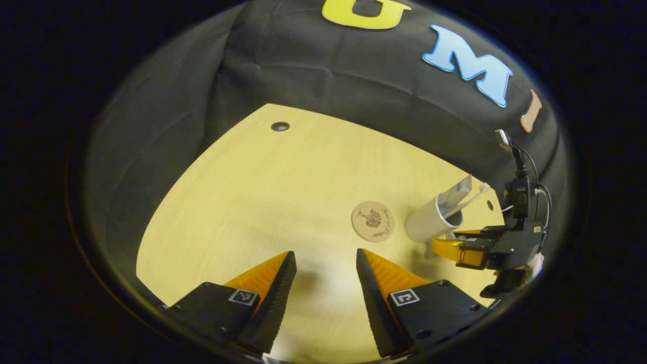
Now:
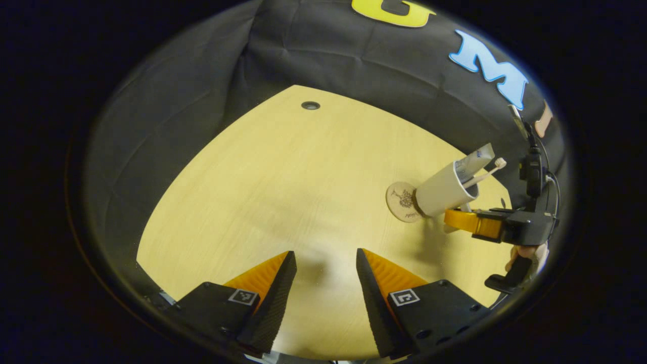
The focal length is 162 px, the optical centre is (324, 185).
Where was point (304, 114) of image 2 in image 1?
[276, 135]
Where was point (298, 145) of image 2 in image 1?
[266, 170]
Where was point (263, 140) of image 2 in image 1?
[233, 166]
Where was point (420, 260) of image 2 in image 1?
hidden
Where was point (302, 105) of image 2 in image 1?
[273, 126]
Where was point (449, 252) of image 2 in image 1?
[428, 266]
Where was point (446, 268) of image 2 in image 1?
hidden
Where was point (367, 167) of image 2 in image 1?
[335, 188]
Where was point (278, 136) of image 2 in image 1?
[247, 161]
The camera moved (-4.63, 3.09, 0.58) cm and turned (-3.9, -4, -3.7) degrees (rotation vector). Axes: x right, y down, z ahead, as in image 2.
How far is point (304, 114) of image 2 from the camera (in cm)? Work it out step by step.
In image 1: (276, 135)
Lens distortion: too large to triangulate
Depth by eye ~ 42.0 cm
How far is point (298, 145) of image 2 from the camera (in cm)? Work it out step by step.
In image 1: (266, 170)
Lens distortion: too large to triangulate
Depth by eye ~ 35.3 cm
